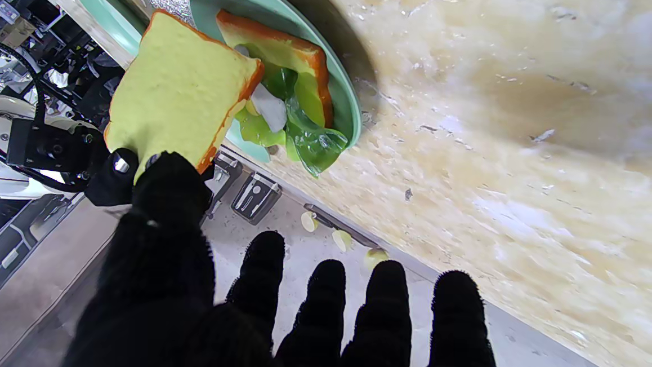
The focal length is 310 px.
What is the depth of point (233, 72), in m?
0.212
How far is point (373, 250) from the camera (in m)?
0.586
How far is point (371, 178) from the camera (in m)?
0.360
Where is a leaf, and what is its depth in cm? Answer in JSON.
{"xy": [320, 143], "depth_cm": 28.0}
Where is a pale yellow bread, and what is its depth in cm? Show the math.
Position in the image: (190, 81)
Endpoints: (151, 156), (211, 39)
Span in pixels = √((211 - 151)² + (156 - 39)²) = 131 px
Physical span ≈ 9.6 cm
Depth = focal length · physical span / span in pixels = 310 · 9.6 / 131 = 22.7 cm
